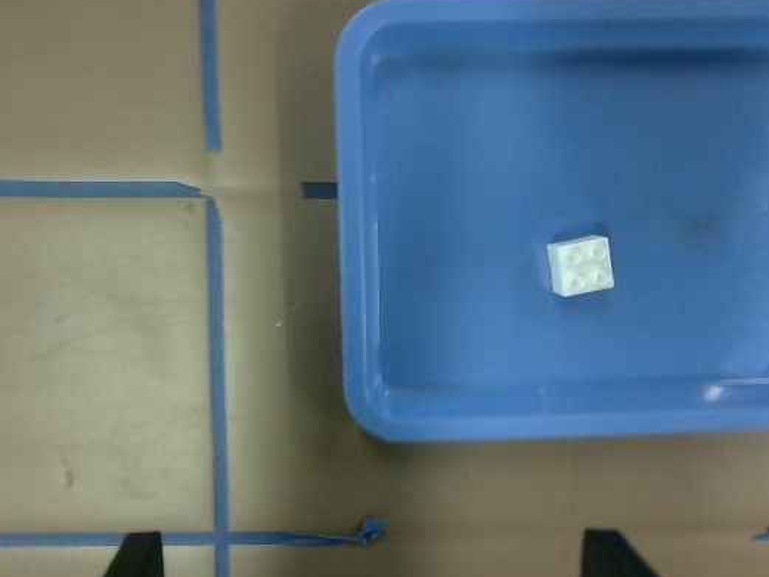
Give the end-effector-frame move to the block, all three parts. Answer in inches. Roughly is fine. -> right 6, then up 2, then forward 11
